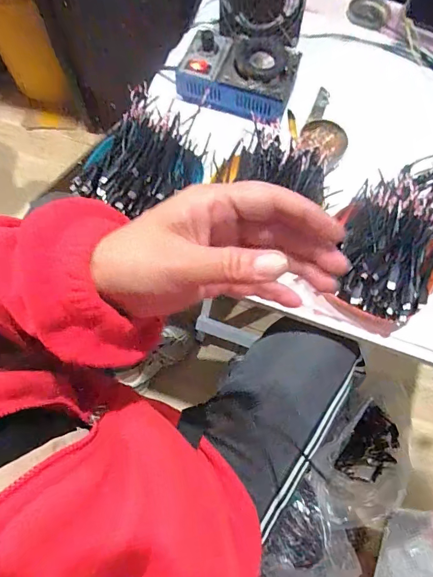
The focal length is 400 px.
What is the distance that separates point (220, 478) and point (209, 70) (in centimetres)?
51.5

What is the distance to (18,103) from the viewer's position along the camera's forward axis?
130.8cm

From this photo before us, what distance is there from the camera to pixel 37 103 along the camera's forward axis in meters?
1.286

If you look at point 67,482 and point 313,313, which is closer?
point 67,482

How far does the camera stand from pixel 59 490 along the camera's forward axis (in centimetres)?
21.6

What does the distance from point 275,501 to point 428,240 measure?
13.70 inches

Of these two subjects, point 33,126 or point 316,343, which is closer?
point 316,343

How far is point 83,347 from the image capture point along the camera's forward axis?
262 mm

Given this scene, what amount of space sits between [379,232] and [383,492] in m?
0.539

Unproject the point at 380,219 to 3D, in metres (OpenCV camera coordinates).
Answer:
(0.185, -0.073, 0.457)

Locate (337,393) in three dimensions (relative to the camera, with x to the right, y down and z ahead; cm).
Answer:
(14.9, 13.1, 47.4)

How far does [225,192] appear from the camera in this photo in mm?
237

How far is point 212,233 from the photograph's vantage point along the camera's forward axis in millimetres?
246

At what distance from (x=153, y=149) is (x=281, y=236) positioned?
11.71 inches

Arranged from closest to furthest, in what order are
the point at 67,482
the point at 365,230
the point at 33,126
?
the point at 67,482 < the point at 365,230 < the point at 33,126

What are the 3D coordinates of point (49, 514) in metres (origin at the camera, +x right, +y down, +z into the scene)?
(-0.086, 0.118, 0.199)

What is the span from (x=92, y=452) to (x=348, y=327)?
0.316 meters

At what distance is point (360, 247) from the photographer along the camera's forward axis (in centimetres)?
43.9

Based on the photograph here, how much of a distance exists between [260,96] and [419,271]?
0.999ft

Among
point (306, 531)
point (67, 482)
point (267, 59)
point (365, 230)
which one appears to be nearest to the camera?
point (67, 482)

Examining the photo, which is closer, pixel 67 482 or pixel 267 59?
pixel 67 482

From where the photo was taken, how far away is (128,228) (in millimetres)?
244

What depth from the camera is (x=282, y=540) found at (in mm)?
675
